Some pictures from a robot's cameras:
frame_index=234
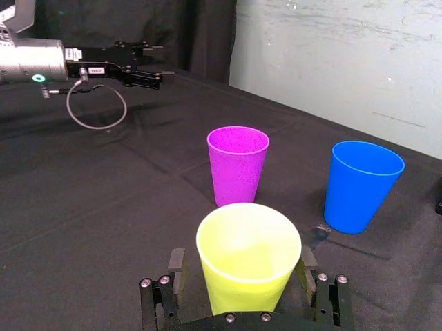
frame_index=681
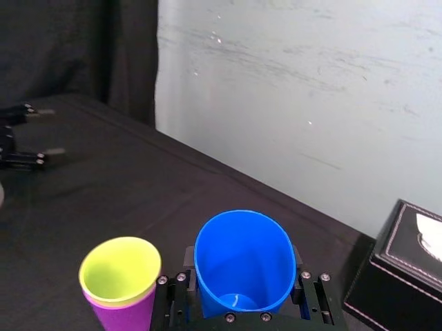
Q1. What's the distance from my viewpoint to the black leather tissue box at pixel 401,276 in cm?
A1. Roughly 25.3 centimeters

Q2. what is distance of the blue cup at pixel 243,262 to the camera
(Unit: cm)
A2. Roughly 19.0 centimeters

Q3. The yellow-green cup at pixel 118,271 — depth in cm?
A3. Roughly 25.7 centimeters

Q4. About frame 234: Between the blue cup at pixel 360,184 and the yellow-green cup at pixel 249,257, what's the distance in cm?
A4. Roughly 12.0 centimeters

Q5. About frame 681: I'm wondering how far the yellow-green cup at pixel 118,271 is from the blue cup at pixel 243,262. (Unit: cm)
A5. Roughly 13.5 centimeters

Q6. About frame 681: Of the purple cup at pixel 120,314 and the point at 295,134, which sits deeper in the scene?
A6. The point at 295,134

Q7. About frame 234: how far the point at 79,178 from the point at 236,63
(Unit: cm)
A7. Roughly 84.2 centimeters

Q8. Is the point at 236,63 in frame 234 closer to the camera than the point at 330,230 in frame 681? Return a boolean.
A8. False

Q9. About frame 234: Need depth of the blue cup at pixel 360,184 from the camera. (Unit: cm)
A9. Roughly 24.1 centimeters

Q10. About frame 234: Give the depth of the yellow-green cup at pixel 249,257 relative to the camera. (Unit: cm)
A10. Roughly 20.7 centimeters

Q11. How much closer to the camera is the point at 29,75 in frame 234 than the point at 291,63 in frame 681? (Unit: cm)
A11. 29.6 centimeters

